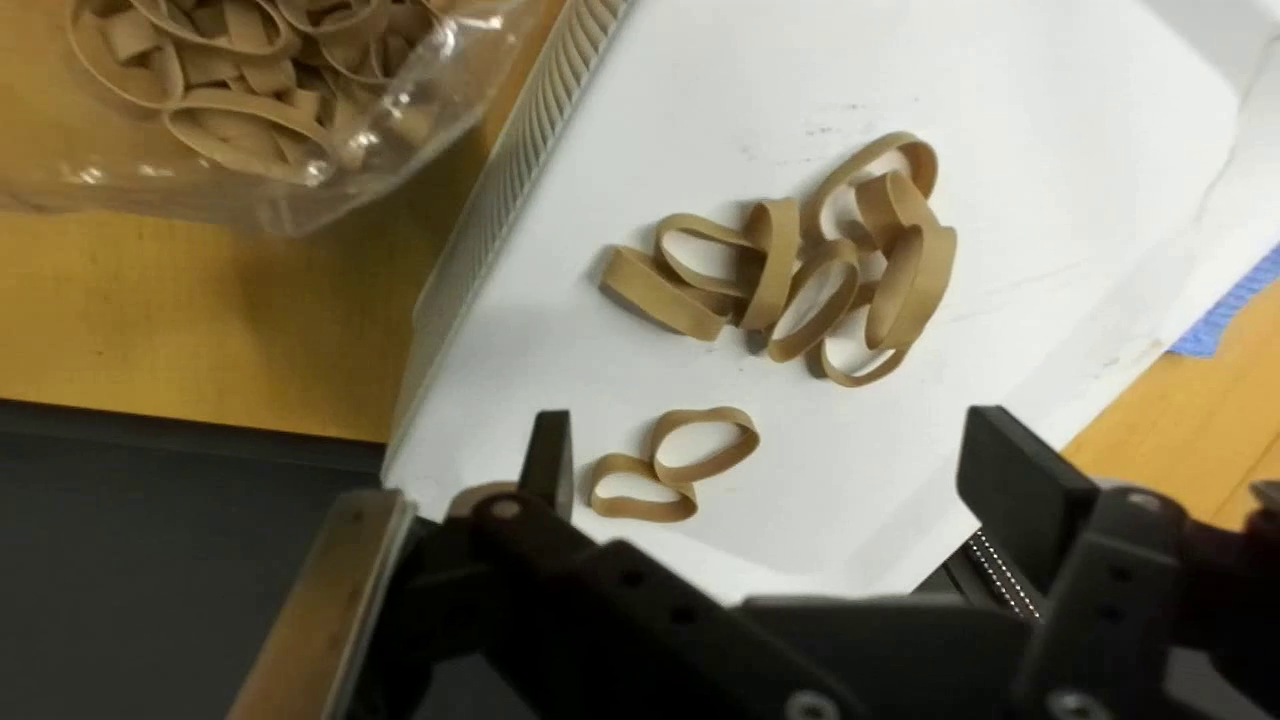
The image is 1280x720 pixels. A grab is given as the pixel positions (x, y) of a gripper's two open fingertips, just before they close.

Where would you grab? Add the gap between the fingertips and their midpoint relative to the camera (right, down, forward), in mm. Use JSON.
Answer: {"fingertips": [[837, 354], [957, 158]], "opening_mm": 86, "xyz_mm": [97, -37, 281]}

